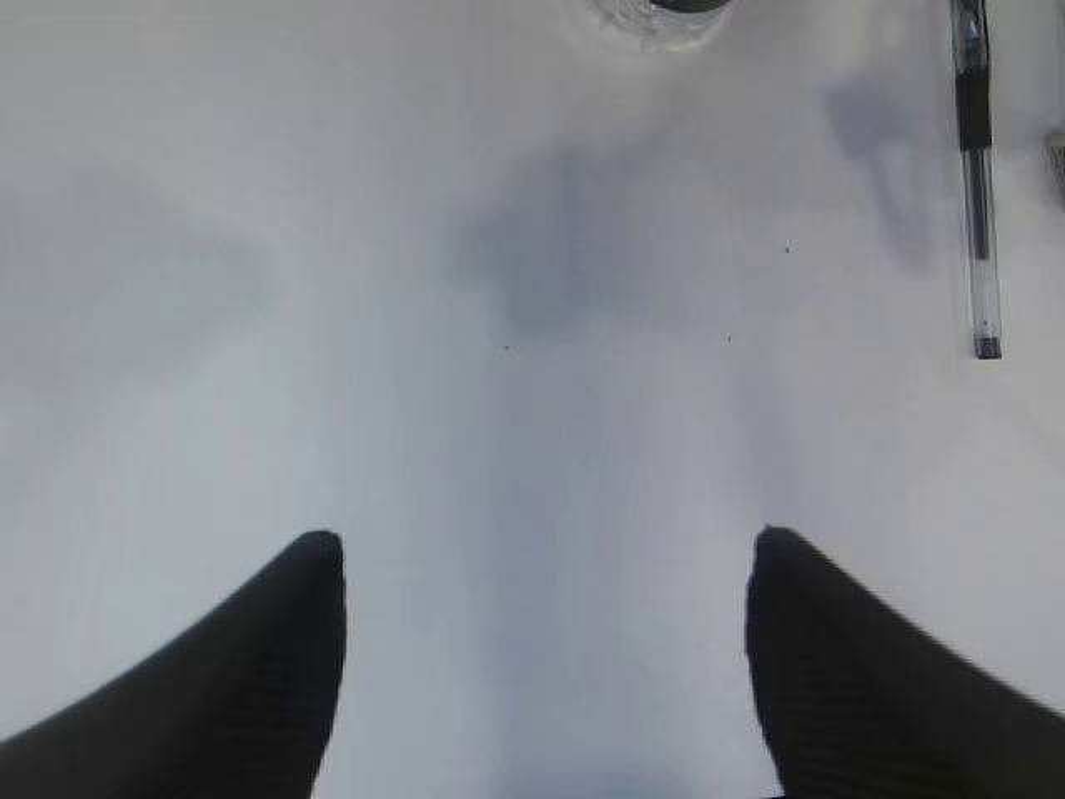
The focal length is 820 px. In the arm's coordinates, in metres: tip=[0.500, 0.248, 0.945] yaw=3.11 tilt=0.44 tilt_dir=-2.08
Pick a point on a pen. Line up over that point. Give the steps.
Pen: at (970, 32)
Where the gripper would land: (439, 471)
Offset right in the image ~ 0.206 m
Offset up in the image ~ 0.170 m
Image right, in the arm's axes = (cos(yaw), sin(yaw)) = (cos(3.11), sin(3.11)) = (-1.000, 0.032)
Image up, in the arm's axes = (-sin(yaw), cos(yaw)) = (-0.032, -1.000)
Move = offset right * image right + offset up * image up = 0.206 * (-1.000, 0.032) + 0.170 * (-0.032, -1.000) = (-0.211, -0.163) m
New position = tip + move = (0.500, 0.248) + (-0.211, -0.163) = (0.289, 0.085) m
Length of the move = sqrt((-0.211)**2 + (-0.163)**2) = 0.267 m
Lined up before moving (within 0.02 m)? 0.267 >= 0.02, so no
